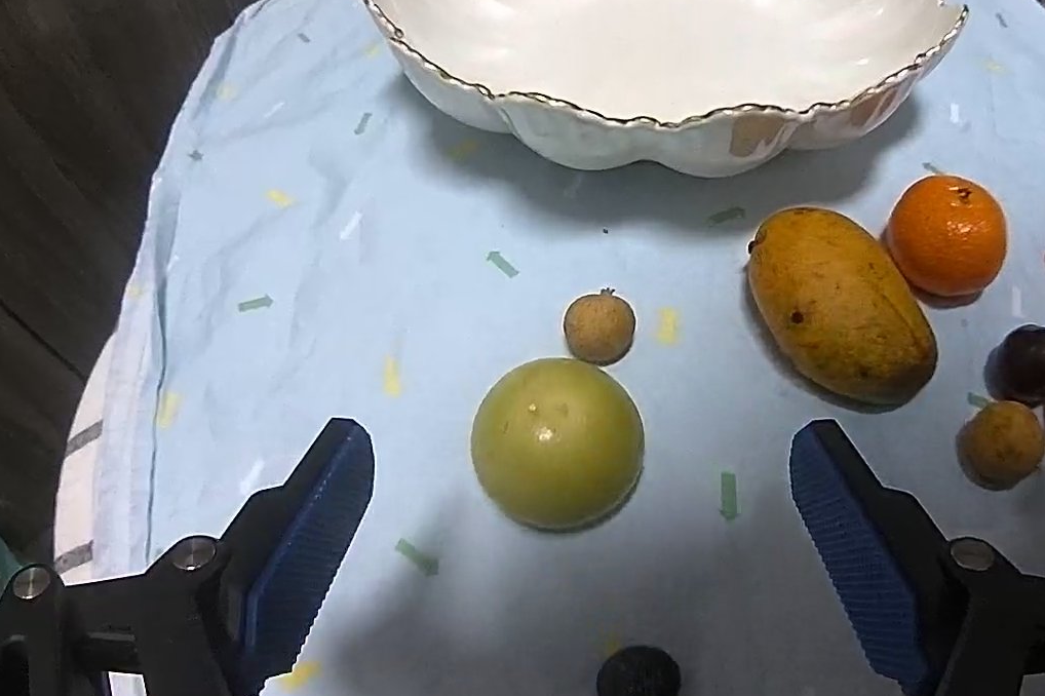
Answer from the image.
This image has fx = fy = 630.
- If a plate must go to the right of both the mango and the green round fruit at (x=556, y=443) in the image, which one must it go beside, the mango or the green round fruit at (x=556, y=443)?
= the mango
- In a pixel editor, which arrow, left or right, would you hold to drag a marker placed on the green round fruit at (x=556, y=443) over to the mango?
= right
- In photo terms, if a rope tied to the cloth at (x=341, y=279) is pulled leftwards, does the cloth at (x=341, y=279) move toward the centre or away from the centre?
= away from the centre
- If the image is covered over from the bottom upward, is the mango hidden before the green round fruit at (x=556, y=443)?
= no
